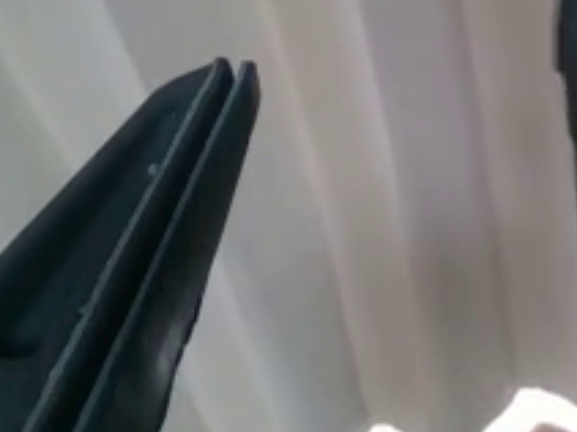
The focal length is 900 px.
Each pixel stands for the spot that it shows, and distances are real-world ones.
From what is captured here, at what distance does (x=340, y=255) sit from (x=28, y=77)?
0.29m

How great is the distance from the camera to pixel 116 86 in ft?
2.18

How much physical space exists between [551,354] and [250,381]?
0.31 m

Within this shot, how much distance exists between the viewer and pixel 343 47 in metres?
0.65

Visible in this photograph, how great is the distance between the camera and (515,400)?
1019mm

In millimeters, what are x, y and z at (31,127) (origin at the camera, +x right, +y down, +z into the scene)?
(-171, -64, 673)

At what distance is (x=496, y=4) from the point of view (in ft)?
2.08

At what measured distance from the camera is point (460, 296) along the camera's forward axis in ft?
2.88

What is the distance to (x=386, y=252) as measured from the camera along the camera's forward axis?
2.664ft

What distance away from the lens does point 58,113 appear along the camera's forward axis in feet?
2.19

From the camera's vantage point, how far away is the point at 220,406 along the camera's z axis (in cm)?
94.5

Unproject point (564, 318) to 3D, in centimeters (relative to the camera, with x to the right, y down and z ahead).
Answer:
(28.2, 10.8, 90.2)

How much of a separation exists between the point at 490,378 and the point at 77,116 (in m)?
0.54

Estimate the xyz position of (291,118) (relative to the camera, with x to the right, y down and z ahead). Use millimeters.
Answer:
(3, -74, 689)

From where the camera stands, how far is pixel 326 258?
2.617ft

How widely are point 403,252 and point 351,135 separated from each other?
0.503 feet
